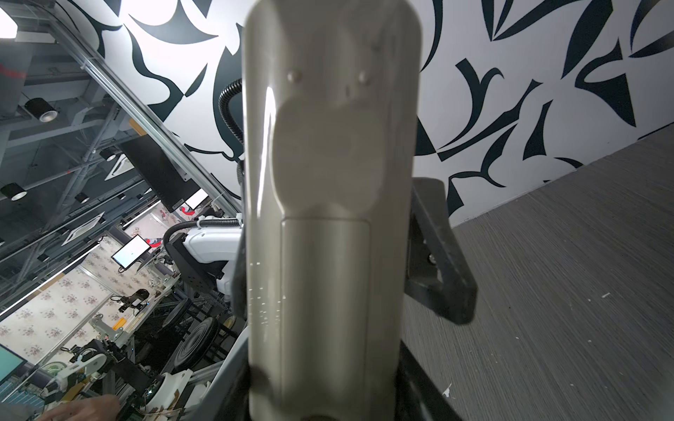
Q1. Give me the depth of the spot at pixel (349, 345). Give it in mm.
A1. 66

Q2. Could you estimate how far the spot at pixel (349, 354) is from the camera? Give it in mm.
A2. 66

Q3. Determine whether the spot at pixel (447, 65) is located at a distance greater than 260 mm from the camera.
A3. yes

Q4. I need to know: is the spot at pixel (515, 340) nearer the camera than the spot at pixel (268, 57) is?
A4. no

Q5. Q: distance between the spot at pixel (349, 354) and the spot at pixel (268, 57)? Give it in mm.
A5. 76

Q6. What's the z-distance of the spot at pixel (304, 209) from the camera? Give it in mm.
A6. 61

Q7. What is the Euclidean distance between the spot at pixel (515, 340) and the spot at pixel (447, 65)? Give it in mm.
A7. 480

